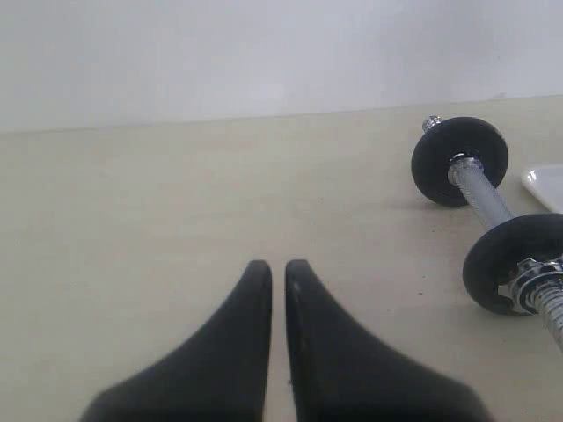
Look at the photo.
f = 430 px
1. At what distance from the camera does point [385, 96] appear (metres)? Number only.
0.673
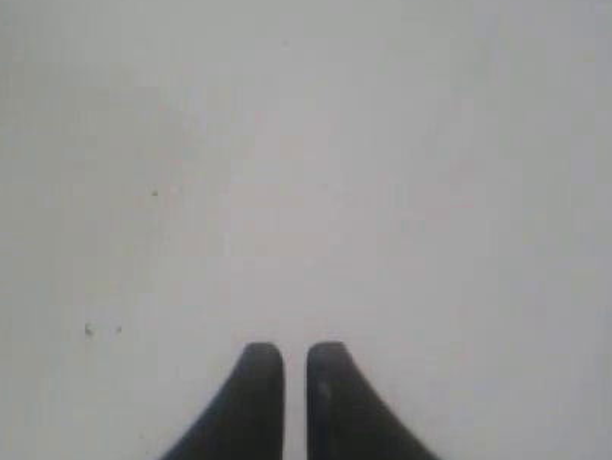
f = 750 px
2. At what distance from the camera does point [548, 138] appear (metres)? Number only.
0.400
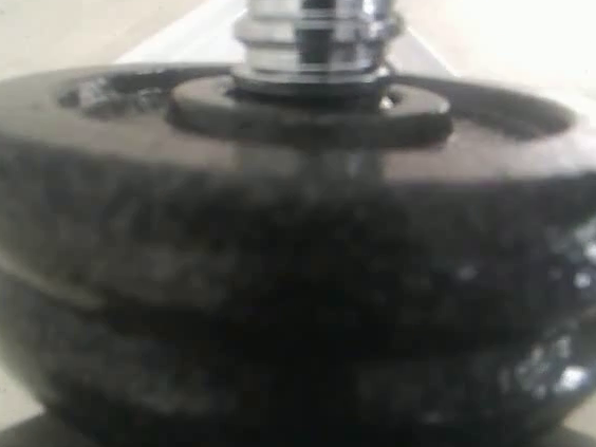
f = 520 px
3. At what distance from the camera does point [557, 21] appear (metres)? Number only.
0.400
